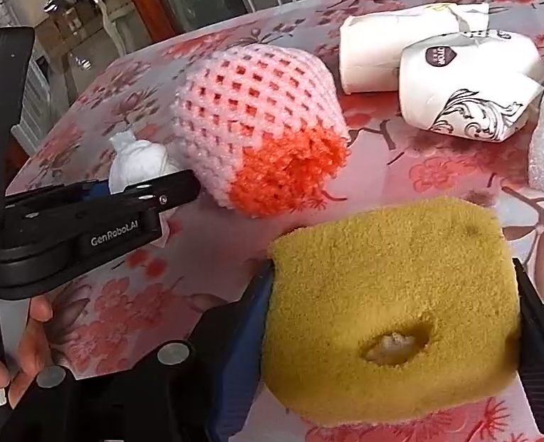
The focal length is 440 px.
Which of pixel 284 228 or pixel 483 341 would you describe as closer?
pixel 483 341

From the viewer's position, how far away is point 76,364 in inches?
8.94

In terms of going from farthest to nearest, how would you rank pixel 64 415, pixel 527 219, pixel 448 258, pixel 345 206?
pixel 345 206
pixel 527 219
pixel 448 258
pixel 64 415

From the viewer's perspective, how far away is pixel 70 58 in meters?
3.855

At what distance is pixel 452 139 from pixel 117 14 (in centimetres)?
266.7

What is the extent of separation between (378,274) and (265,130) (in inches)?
3.87

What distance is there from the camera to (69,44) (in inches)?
161.85

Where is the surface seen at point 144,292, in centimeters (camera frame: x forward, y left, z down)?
(23.9, 7.3, 4.1)

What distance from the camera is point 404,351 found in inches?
3.80

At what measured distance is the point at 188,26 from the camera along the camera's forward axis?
1538 millimetres

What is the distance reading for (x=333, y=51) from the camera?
13.02 inches

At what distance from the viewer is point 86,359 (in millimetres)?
226

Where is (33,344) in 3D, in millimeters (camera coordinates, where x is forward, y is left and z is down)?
(188, 121, 62)

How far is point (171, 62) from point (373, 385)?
1.521 feet

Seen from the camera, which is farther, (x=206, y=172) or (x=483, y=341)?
(x=206, y=172)

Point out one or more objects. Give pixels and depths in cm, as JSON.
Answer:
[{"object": "springy sponge", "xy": [391, 311], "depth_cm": 9.9}]

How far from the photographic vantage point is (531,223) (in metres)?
0.160

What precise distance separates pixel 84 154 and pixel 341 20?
281 millimetres
